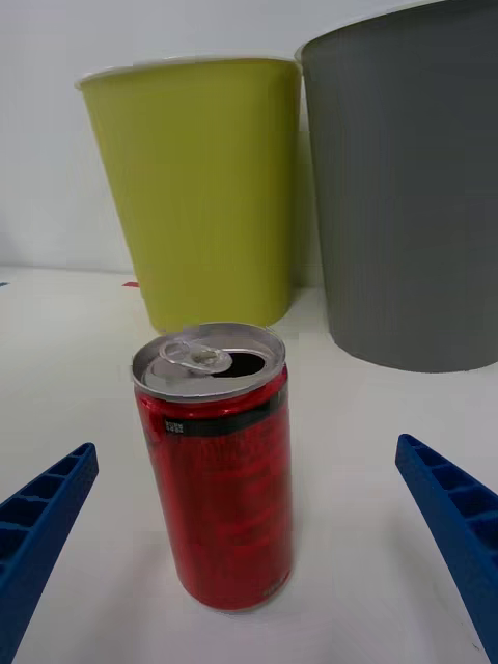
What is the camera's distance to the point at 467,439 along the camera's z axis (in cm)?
24.3

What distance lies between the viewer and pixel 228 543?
142mm

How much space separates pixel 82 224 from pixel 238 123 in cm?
41.6

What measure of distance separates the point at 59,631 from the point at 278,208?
12.95 inches

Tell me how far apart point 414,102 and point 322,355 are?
19.8cm

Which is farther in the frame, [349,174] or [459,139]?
[349,174]

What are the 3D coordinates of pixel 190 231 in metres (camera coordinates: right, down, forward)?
(-0.046, -0.088, 0.349)

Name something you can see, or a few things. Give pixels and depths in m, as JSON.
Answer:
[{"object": "can", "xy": [215, 464], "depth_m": 0.127}]

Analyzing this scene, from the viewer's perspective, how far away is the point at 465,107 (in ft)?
0.733

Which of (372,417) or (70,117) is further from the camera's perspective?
(70,117)

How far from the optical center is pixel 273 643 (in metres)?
0.150

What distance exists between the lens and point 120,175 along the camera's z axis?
0.343 m

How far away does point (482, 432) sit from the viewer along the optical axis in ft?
0.811

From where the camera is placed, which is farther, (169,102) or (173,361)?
(169,102)

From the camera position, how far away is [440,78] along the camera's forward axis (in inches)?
8.61

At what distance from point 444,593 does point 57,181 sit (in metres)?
0.678

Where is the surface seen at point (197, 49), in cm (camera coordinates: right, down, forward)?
(-5.3, -32.2, 45.4)

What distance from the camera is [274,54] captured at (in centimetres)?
42.4
